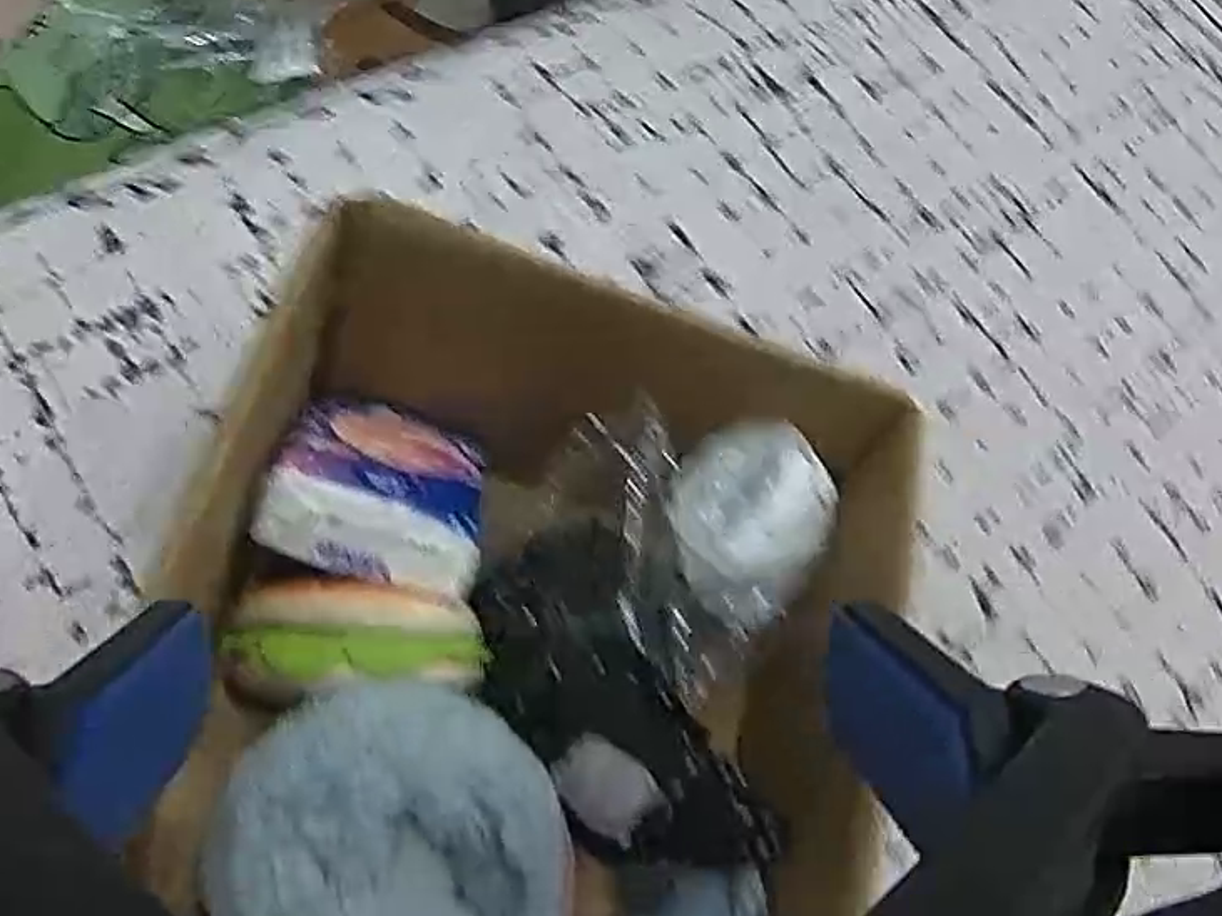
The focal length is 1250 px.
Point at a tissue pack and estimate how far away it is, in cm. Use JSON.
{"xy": [378, 490], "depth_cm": 28.6}
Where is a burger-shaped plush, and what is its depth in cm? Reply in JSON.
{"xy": [353, 644], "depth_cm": 27.2}
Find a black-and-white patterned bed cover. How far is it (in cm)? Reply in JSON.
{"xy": [1038, 248], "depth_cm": 47.0}
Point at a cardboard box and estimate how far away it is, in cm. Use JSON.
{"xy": [370, 281], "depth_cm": 31.1}
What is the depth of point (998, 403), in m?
0.422
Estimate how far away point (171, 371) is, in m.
0.353
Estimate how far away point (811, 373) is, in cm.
29.5
